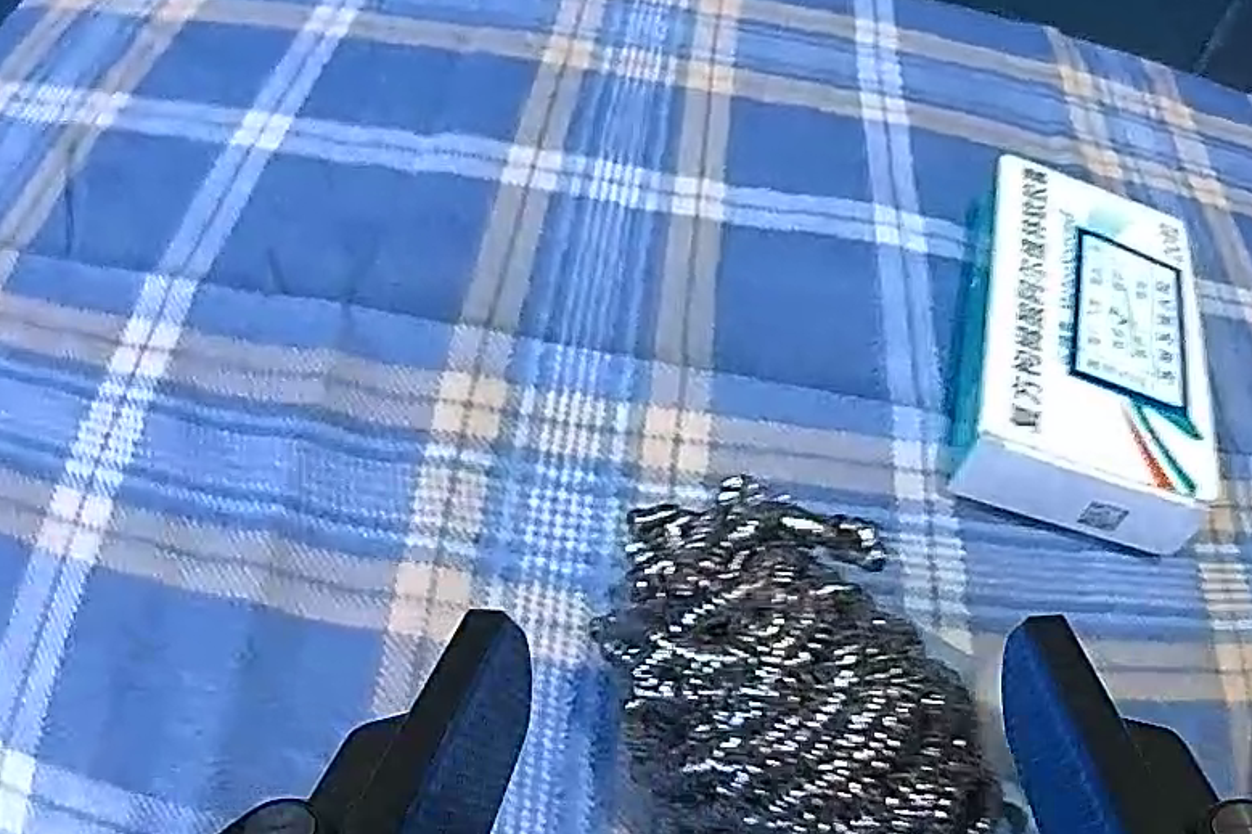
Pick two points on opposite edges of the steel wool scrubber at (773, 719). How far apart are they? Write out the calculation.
Actual size: about 3.9 cm
Edges: (649, 790), (921, 635)
Size in pixels = sqrt((921 - 649)^2 + (790 - 635)^2) = 313 px
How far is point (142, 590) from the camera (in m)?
0.133
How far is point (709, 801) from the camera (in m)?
0.110
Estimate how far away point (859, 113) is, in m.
0.252
